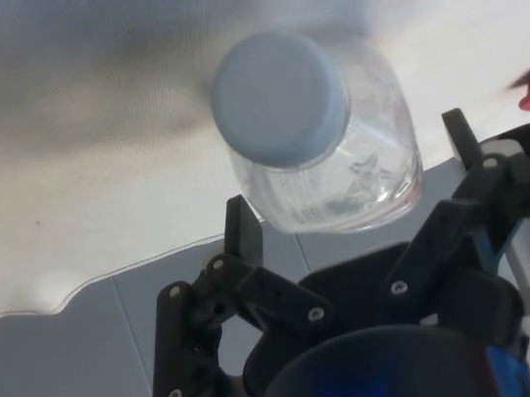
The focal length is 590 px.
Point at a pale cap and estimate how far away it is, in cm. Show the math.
Position in the image: (280, 96)
Edges: (248, 37), (308, 162)
Size in the image = sqrt((308 - 248)^2 + (162 - 37)^2) = 139 px
Actual size: about 3.3 cm
Depth = focal length * actual size / size in the image = 590 * 3.3 / 139 = 14.0 cm
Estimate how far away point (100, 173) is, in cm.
26.7
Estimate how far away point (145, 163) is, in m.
0.28
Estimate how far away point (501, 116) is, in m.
0.56
